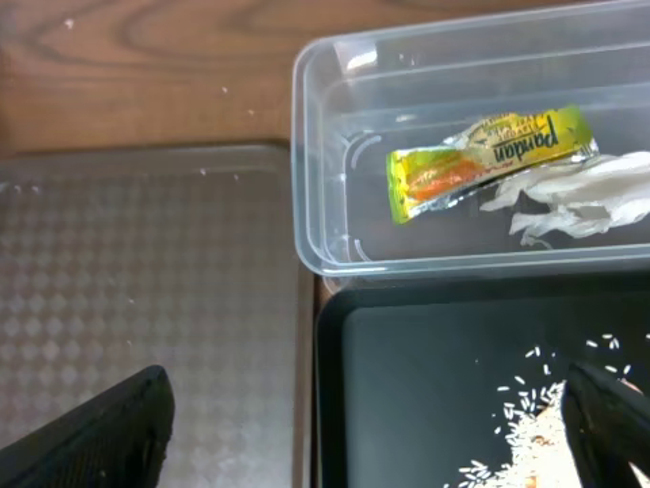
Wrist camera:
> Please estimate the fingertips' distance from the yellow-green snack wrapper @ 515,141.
24.0 centimeters away.
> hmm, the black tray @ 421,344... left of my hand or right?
Confirmed: right.
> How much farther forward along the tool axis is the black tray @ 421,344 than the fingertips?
16.8 centimeters.
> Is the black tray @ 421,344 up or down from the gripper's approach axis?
The gripper should go down.
